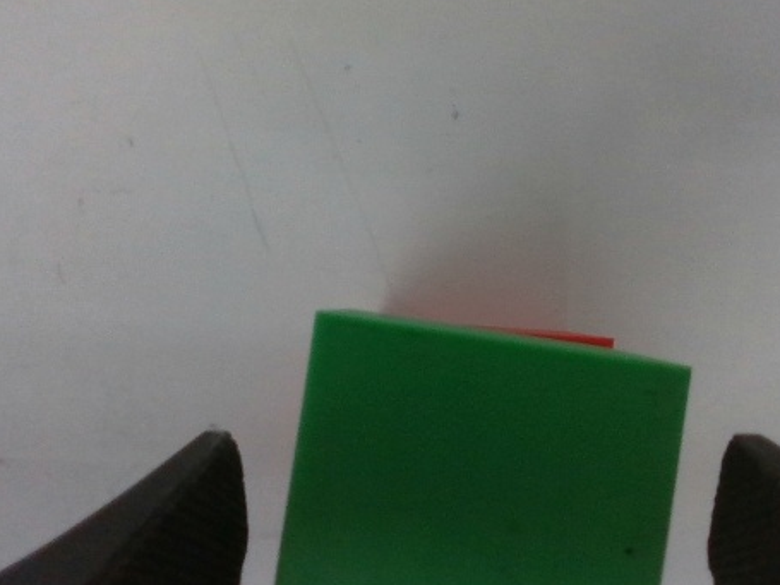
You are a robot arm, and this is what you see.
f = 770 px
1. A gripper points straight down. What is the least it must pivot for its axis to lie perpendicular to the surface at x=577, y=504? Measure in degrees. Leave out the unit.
4
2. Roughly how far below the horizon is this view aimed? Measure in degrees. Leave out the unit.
87
